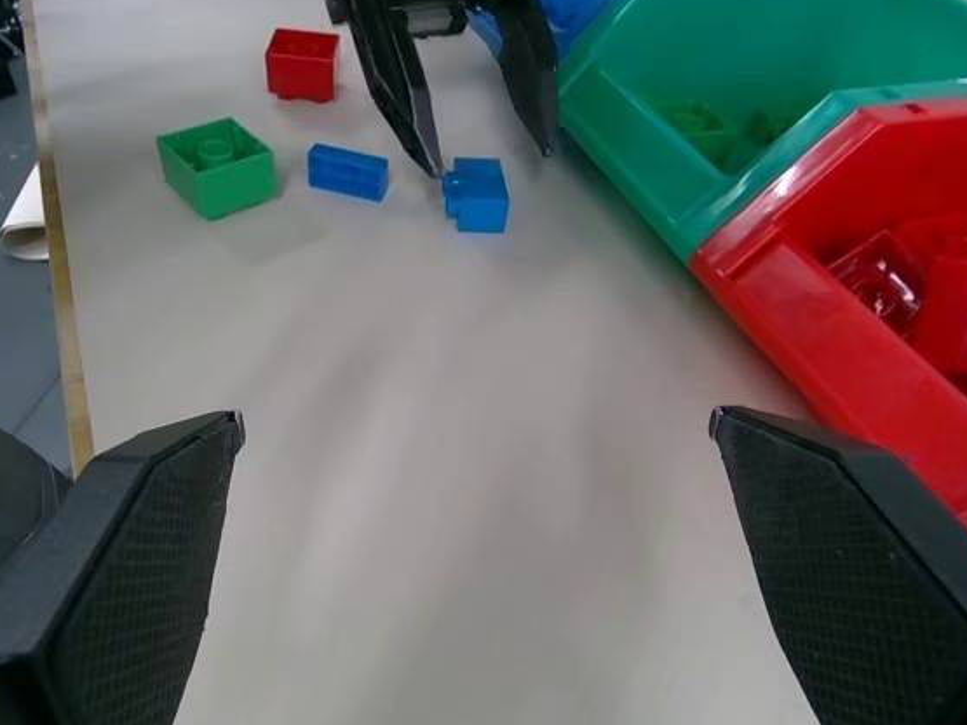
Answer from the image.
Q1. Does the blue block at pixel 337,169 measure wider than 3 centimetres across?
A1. no

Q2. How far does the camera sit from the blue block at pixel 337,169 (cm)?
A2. 27.3 centimetres

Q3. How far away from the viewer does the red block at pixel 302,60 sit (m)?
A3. 0.311 metres

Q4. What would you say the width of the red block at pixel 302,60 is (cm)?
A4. 3.2 centimetres

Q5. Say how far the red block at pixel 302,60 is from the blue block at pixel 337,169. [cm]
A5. 7.5 centimetres

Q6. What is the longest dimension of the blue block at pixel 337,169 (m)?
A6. 0.033 metres

